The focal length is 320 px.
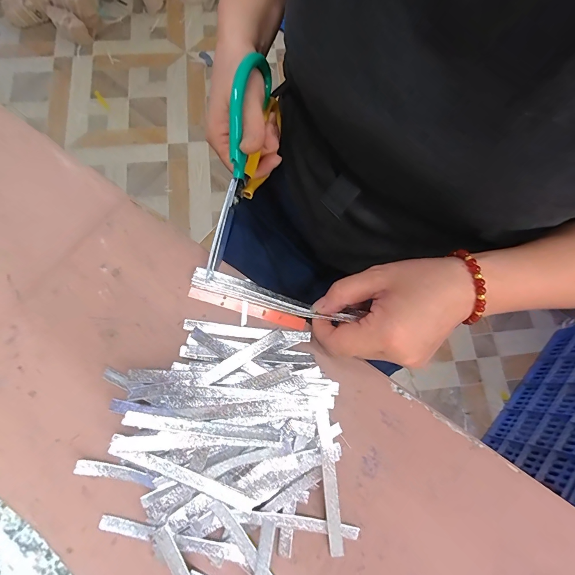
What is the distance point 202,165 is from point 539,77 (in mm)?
1120

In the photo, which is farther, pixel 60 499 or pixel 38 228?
pixel 38 228

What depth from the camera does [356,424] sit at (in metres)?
0.25

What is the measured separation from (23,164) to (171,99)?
1.09 metres

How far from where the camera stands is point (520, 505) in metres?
0.25

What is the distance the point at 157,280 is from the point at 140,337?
0.162 ft

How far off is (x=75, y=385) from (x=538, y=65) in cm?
35.8

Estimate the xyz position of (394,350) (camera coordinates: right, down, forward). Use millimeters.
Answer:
(72, 42, 219)

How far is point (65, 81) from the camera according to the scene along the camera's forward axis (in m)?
1.24

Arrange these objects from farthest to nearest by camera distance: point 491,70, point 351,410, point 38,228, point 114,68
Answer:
point 114,68
point 38,228
point 351,410
point 491,70

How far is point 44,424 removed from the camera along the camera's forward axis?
0.787 feet

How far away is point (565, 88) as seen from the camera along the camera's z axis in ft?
0.54

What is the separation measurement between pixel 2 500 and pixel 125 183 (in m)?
1.09

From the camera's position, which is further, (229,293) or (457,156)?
(229,293)

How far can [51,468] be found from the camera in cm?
23.2

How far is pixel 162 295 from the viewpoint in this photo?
0.27 metres

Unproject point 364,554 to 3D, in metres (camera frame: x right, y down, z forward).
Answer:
(0.054, 0.188, 0.228)

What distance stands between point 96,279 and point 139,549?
0.658ft

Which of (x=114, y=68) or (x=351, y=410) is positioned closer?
(x=351, y=410)

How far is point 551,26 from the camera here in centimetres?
15.6

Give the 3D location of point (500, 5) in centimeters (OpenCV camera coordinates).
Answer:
(10.7, -14.2, 16.3)

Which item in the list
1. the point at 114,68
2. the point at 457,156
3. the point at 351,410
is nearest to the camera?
the point at 457,156

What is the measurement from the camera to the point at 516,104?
0.585 feet
